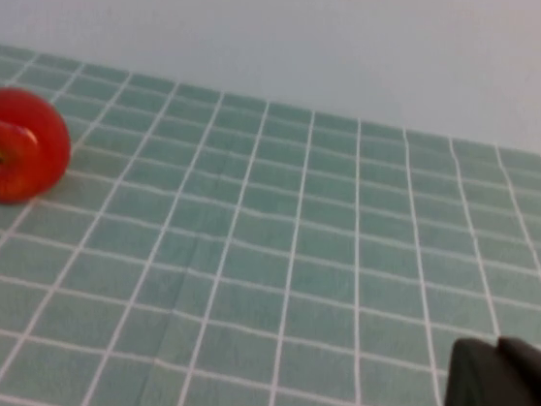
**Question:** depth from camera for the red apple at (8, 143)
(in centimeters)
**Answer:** Looks like 38.2 centimeters.

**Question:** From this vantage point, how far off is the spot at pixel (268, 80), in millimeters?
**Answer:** Estimated at 613 millimeters.

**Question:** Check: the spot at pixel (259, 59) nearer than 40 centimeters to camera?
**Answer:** no

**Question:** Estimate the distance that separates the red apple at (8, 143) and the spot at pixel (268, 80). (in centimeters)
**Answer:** I'd say 30.0 centimeters.

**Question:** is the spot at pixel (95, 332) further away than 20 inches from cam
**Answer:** no

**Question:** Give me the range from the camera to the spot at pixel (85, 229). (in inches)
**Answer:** Roughly 16.4 inches.

